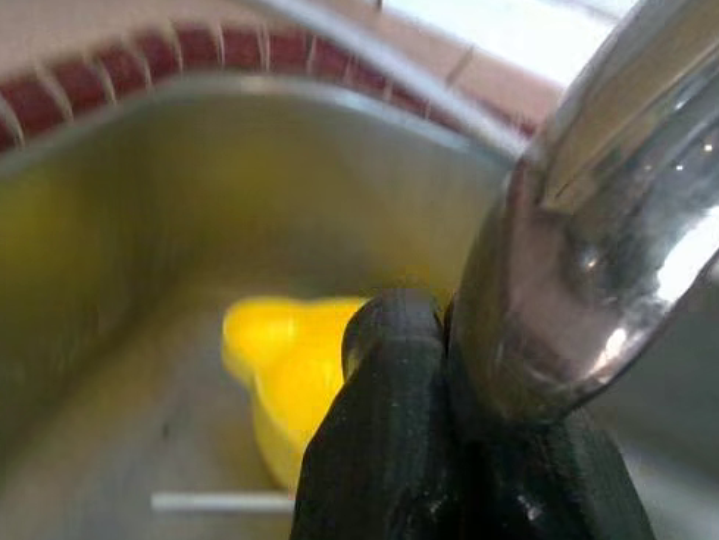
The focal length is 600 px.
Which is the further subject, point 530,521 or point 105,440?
point 105,440

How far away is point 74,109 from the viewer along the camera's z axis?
0.195 meters

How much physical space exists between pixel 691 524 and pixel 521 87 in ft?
0.801

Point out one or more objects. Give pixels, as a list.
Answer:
- shiny metal spoon [619, 217]

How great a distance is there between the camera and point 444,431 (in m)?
0.063

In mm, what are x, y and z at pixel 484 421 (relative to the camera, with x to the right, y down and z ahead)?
(13, 16, 63)

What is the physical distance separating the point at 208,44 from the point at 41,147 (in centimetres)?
9.0

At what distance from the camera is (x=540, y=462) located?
0.060 metres

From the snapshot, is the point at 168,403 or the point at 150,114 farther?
the point at 168,403

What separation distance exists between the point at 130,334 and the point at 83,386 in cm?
2.9

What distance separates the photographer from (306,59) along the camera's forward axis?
0.255 meters

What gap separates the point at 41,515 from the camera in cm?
23.5

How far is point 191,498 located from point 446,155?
0.603 ft

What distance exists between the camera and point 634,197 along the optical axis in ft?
0.202

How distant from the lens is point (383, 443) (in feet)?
0.194

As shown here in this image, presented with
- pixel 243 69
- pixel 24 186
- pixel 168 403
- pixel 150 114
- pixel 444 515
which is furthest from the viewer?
pixel 168 403

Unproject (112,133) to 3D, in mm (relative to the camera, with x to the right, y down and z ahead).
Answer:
(-86, -47, 208)

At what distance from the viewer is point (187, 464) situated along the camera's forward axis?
0.265m
